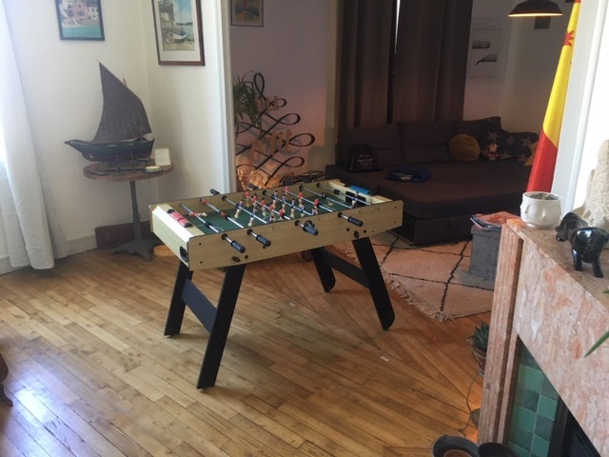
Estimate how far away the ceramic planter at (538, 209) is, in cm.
145.7
